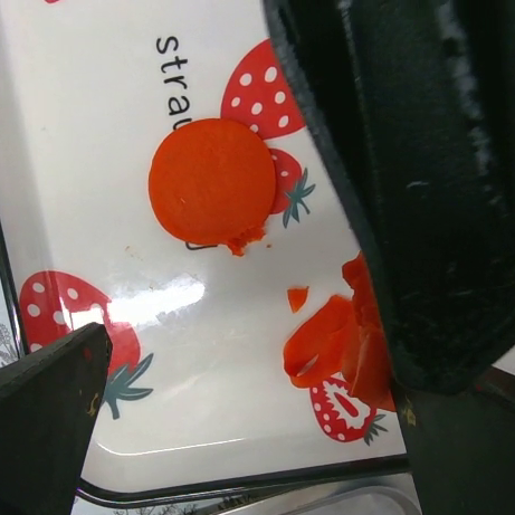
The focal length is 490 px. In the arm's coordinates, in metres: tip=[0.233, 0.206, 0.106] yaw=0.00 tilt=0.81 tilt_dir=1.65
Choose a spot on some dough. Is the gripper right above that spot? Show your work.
Dough: at (328, 346)
Where the gripper would land: (262, 297)
Gap right in the picture ≈ 0.033 m
Gap up in the picture ≈ -0.025 m
Picture right, in the arm's axes = (cos(yaw), sin(yaw)) = (cos(0.00), sin(0.00)) = (1.000, 0.000)
Picture up, in the arm's axes = (-sin(yaw), cos(yaw)) = (0.000, 1.000)
Move = gap right × picture right + gap up × picture up = 0.033 × (1.000, 0.000) + (-0.025) × (0.000, 1.000) = (0.033, -0.025) m
New position = tip + move = (0.233, 0.206) + (0.033, -0.025) = (0.266, 0.181) m
Distance to move = √(0.033² + (-0.025)²) = 0.041 m
Lined up (within 0.02 m)? 0.041 ≥ 0.02, so no
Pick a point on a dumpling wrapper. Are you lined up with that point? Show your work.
Dumpling wrapper: at (212, 182)
Where the gripper would land: (262, 297)
Gap right in the picture ≈ -0.025 m
Gap up in the picture ≈ 0.057 m
Picture right, in the arm's axes = (cos(yaw), sin(yaw)) = (cos(0.00), sin(0.00)) = (1.000, 0.000)
Picture up, in the arm's axes = (-sin(yaw), cos(yaw)) = (0.000, 1.000)
Move = gap right × picture right + gap up × picture up = -0.025 × (1.000, 0.000) + 0.057 × (0.000, 1.000) = (-0.025, 0.057) m
New position = tip + move = (0.233, 0.206) + (-0.025, 0.057) = (0.208, 0.263) m
Distance to move = √((-0.025)² + 0.057²) = 0.062 m
Lined up (within 0.02 m)? 0.062 ≥ 0.02, so no
